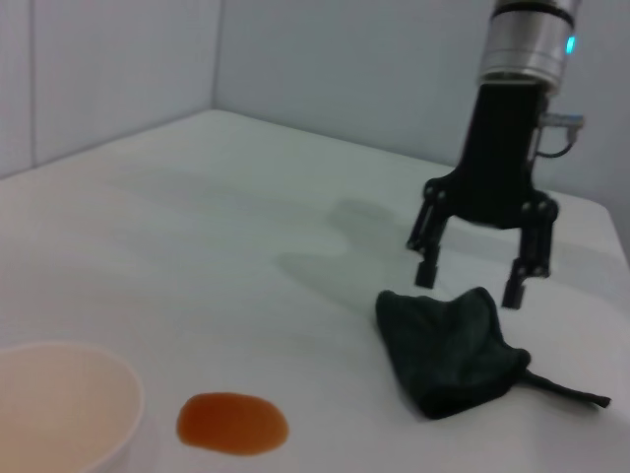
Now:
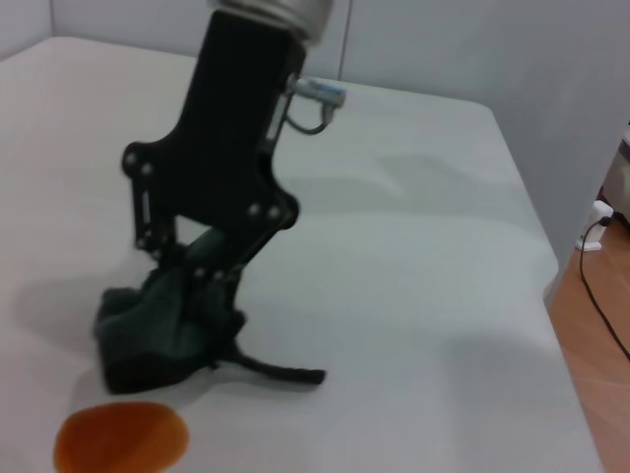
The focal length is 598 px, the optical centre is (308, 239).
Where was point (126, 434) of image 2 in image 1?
[237, 417]
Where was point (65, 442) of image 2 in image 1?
[188, 414]
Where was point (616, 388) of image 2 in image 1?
out of view
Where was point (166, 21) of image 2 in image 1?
[308, 103]
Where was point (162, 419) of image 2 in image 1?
[268, 413]
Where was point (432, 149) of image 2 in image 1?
hidden
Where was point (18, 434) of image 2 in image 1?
[152, 400]
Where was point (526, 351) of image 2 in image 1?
[615, 424]
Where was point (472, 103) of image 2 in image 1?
[590, 202]
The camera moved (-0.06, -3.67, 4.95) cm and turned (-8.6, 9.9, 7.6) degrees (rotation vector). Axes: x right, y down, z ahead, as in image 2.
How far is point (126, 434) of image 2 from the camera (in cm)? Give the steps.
Match in image 1: (237, 417)
Lens distortion: small
Without the rotation = (237, 417) rotated by (8.6, -9.9, -7.6) degrees = (152, 342)
Disparity in y = 342 - 434 = -92 px
Pixels from centre = 342 - 239 = 103 px
Depth = (focal length × move down - pixels from centre × move ahead) / disparity = (598 × (-3.67) - 103 × 4.95) / (-92) = (-2194.66 - 509.85) / (-92) = -2704.51 / (-92) = 29.4 cm
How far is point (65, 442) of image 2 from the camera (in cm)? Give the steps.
Match in image 1: (188, 414)
Lens distortion: small
Without the rotation = (188, 414) rotated by (8.6, -9.9, -7.6) degrees = (101, 347)
Disparity in y = 347 - 442 = -95 px
Pixels from centre = 347 - 239 = 108 px
Depth = (focal length × move down - pixels from centre × move ahead) / disparity = (598 × (-3.67) - 108 × 4.95) / (-95) = (-2194.66 - 534.6) / (-95) = -2729.26 / (-95) = 28.7 cm
